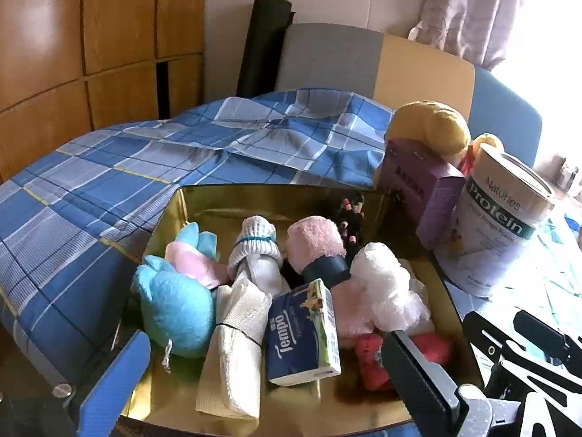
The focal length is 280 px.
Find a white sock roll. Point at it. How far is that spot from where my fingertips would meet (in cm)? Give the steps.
Where the fingertips would meet: pixel (264, 321), depth: about 13.1 cm
White sock roll: pixel (257, 245), depth: about 24.6 cm
Forward = object depth - fingertip depth = 24.6 - 13.1 = 11.5 cm
Right of the fingertips: about -0.7 cm
Down from the fingertips: about -3.8 cm
Distance = sqrt(forward^2 + right^2 + down^2) = sqrt(11.5^2 + (-0.7)^2 + (-3.8)^2) = 12.1 cm
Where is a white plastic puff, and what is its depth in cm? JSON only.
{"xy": [388, 286], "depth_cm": 20.1}
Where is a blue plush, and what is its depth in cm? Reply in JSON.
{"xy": [173, 309], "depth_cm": 17.9}
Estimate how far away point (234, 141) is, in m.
0.554
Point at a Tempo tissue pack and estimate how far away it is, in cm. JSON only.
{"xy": [302, 336], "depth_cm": 19.0}
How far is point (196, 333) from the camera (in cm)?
18.5
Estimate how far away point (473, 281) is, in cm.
27.5
